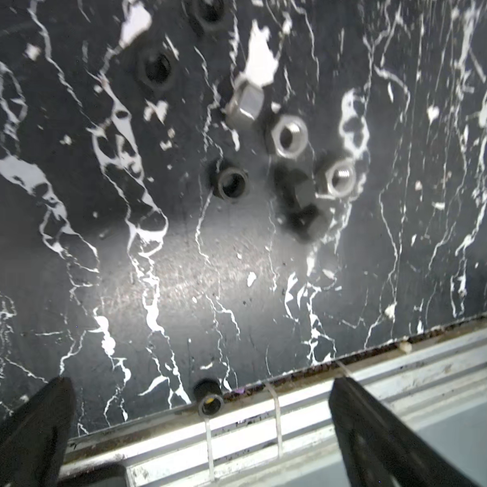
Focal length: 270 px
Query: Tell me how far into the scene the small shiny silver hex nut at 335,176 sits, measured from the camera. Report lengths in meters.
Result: 0.195 meters
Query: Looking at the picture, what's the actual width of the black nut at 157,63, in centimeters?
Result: 2.2 centimeters
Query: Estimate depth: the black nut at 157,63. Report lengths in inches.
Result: 6.0 inches
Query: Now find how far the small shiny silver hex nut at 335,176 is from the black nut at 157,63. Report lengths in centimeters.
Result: 13.7 centimeters
